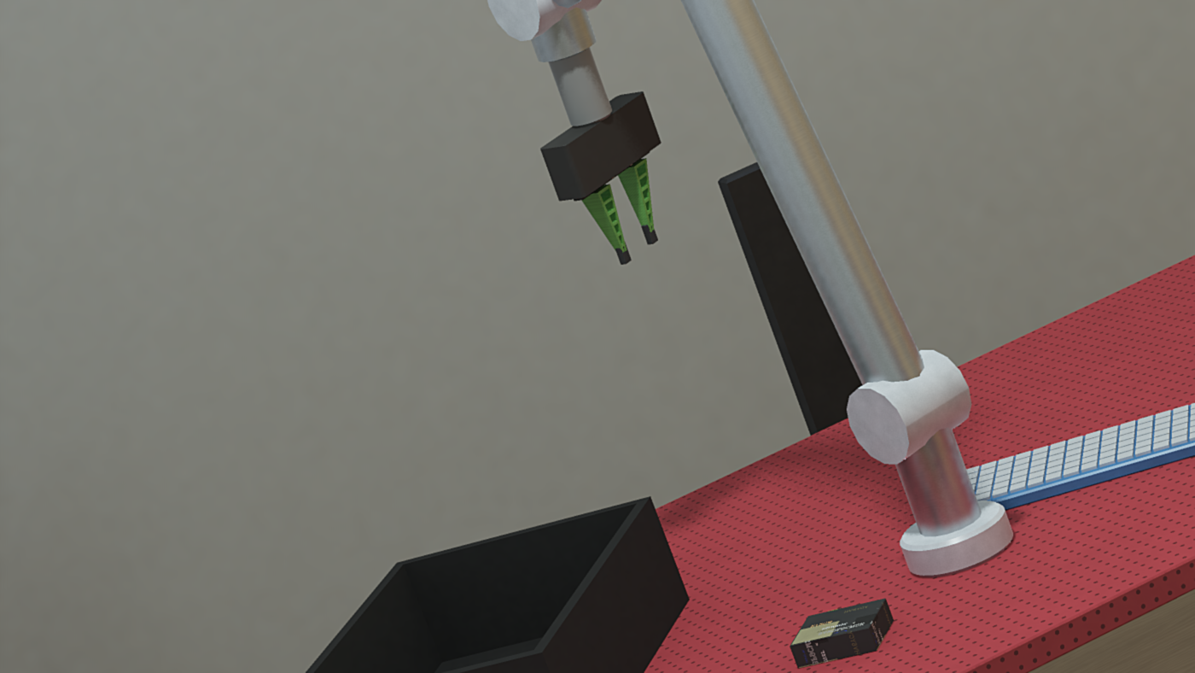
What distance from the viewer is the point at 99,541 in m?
6.137

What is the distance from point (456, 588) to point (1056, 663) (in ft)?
5.067

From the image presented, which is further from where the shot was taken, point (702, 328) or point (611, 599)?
point (702, 328)

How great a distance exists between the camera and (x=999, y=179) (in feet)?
19.076

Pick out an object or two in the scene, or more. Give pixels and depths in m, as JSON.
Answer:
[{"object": "box", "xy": [842, 633], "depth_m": 3.408}]

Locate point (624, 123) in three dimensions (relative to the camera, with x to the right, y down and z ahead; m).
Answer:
(0.028, -0.222, 3.745)

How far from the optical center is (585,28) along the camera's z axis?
3.688 metres

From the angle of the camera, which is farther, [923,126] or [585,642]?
[923,126]

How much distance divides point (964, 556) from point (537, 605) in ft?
1.664

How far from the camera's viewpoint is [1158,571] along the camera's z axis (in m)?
3.334

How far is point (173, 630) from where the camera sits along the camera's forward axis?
6169mm

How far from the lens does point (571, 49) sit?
3681 mm

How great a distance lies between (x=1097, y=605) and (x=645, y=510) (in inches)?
22.61

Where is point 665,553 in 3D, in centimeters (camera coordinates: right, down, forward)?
(7.0, 22.6, 372.5)

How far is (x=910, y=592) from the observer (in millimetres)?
3528

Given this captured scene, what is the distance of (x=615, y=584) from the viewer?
11.738 ft

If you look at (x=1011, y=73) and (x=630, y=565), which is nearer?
(x=630, y=565)

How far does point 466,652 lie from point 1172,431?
785mm
